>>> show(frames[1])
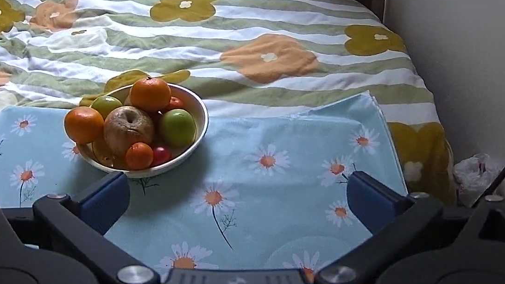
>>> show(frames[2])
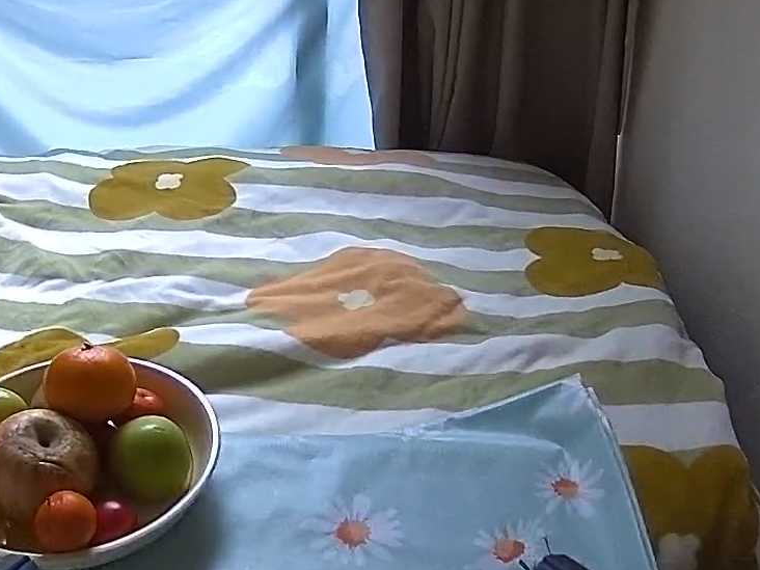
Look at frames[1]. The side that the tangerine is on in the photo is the left.
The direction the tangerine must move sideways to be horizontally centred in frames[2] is right.
